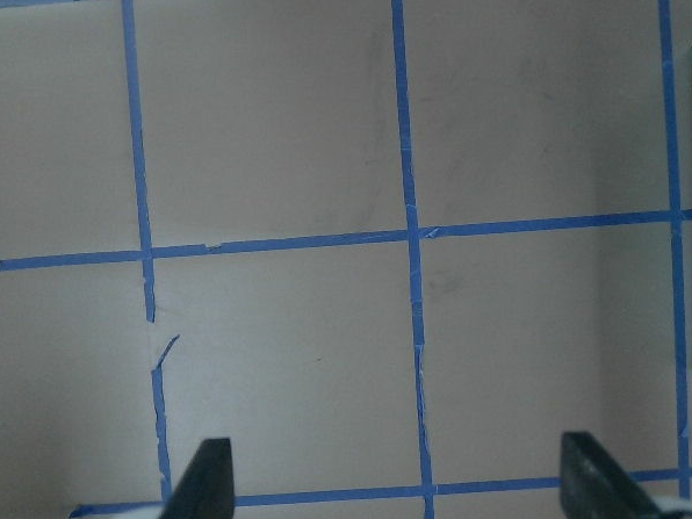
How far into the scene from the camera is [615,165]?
480 millimetres

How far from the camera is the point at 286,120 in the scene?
0.488m

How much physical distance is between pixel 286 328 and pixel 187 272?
0.105 m

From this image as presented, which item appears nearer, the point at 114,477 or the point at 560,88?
the point at 560,88

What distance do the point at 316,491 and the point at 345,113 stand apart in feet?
1.166

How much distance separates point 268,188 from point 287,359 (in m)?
0.160

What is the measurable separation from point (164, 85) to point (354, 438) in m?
0.371

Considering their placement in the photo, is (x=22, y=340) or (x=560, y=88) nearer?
(x=560, y=88)

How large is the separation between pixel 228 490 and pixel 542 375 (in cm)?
41.7

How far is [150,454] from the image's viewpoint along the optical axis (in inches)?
20.36

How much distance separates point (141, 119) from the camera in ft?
1.618

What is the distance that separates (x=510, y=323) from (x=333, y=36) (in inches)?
12.10

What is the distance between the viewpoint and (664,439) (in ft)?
1.630

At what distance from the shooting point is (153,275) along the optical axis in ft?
1.653

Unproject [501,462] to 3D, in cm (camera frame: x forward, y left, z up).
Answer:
(50.4, -14.6, -19.1)

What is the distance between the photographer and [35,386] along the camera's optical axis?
1.694 ft

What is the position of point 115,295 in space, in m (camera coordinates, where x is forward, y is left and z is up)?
(0.507, 0.215, -0.034)

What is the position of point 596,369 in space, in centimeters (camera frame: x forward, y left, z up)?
(49.4, -23.2, -10.2)

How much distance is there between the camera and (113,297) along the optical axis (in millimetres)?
507

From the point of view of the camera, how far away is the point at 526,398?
1.637ft

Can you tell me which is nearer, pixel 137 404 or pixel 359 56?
pixel 359 56
